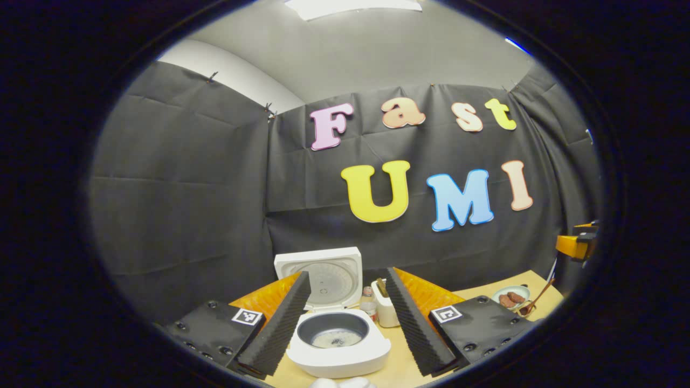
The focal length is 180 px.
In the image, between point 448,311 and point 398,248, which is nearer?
point 448,311

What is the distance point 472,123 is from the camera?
2.346ft

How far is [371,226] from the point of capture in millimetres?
858

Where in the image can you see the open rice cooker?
(338, 338)

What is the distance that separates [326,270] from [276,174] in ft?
2.624

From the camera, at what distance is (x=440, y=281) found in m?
0.724

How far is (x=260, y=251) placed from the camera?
0.895 m

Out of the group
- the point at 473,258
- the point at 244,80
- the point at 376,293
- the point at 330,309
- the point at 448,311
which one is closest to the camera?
the point at 448,311

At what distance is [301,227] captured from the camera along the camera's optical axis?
95.3 cm

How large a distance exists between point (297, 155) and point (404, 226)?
2.524 ft

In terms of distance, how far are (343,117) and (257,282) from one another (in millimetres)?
1240

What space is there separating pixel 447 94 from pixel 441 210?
83.2cm

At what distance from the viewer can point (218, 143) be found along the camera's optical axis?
28.33 inches

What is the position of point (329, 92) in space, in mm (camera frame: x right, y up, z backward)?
(-255, 1843, -2244)

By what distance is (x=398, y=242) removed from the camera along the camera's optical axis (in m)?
0.814

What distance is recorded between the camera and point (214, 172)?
0.705 m

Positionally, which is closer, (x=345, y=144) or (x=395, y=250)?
(x=395, y=250)

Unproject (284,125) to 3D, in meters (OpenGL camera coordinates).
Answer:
(-0.435, 0.578, -1.081)
